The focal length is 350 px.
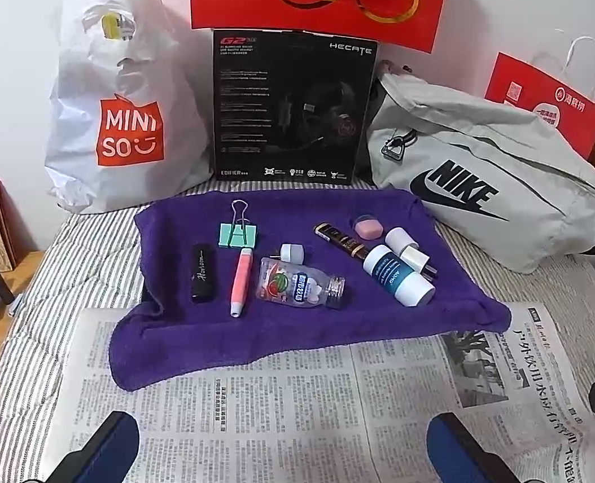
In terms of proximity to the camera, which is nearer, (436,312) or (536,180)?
(436,312)

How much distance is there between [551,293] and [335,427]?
0.388m

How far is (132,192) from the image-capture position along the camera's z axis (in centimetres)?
42.8

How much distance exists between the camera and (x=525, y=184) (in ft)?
1.242

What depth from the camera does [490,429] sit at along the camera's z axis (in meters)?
0.242

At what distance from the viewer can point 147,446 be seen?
21.1 centimetres

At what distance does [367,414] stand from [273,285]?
145 mm

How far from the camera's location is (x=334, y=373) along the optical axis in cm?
28.3

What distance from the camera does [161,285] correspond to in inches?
12.32

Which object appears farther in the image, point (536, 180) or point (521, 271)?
point (521, 271)

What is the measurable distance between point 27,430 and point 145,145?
0.333m

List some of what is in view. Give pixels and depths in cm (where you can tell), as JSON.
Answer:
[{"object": "clear candy bottle", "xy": [300, 290]}, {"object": "dark gold-printed tube", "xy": [341, 240], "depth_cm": 40.5}, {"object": "white charger plug", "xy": [415, 258], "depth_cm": 36.9}, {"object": "small white cap", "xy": [291, 253], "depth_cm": 36.4}, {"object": "black lipstick tube", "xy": [202, 273], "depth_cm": 34.2}, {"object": "grey Nike bag", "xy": [491, 178], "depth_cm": 40.4}]

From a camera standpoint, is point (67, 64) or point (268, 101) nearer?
point (67, 64)

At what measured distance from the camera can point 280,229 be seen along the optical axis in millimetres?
427

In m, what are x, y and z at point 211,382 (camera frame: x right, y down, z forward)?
(-0.072, 0.116, 0.265)

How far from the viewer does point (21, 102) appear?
452 mm

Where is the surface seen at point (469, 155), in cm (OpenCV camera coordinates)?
(23.3, -12.8, 42.6)

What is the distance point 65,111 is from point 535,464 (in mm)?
638
